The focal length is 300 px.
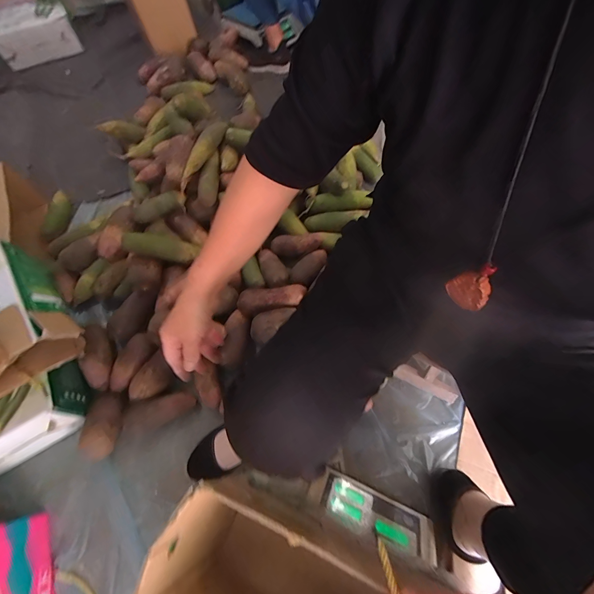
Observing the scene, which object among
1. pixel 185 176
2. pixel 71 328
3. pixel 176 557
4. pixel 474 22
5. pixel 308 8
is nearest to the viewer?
pixel 474 22

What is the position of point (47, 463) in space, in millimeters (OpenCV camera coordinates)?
(-555, 370, 655)

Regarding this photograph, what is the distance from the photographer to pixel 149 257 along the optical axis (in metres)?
0.727

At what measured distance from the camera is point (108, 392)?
0.683m

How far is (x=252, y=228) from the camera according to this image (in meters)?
0.380

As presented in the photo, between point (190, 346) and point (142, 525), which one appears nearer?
point (190, 346)

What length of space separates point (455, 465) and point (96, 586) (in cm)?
72.2

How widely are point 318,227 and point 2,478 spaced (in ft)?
3.095

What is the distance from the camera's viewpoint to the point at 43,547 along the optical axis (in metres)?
0.577

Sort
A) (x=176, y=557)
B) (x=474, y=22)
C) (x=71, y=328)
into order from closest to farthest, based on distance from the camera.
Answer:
(x=474, y=22), (x=176, y=557), (x=71, y=328)

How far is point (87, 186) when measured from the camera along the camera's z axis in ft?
3.673

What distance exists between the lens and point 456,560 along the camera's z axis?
49.4cm

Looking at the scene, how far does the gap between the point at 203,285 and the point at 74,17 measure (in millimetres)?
2081

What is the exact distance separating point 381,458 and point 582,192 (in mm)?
599

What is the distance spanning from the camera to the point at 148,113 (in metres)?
1.054

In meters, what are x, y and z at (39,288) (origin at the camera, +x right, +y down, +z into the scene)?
(-0.529, -0.018, 0.606)

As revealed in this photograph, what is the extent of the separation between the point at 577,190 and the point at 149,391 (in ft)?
2.438

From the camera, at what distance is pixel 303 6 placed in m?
0.945

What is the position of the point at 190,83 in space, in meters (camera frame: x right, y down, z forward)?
(-0.434, -0.861, 1.193)

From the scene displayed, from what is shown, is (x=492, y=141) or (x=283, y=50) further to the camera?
(x=283, y=50)

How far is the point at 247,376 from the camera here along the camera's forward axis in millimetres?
307

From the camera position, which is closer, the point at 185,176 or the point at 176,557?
the point at 176,557

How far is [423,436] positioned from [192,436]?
498mm
